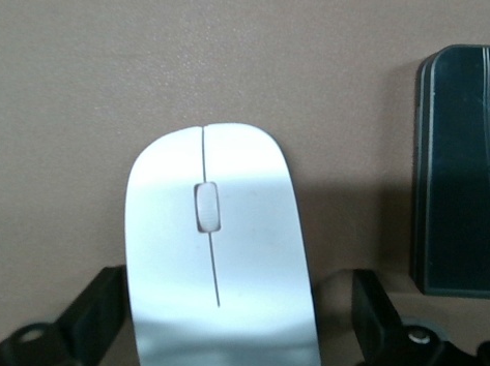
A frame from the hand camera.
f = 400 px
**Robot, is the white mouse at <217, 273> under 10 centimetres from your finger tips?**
Yep

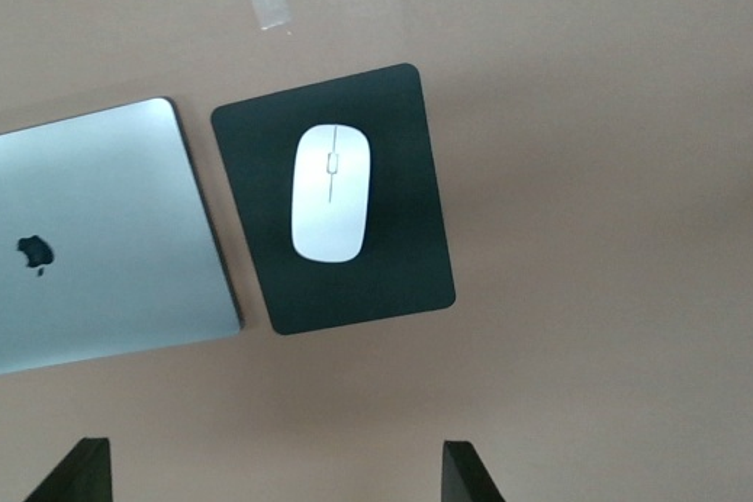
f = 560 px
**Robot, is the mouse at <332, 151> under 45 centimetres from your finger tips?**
Yep

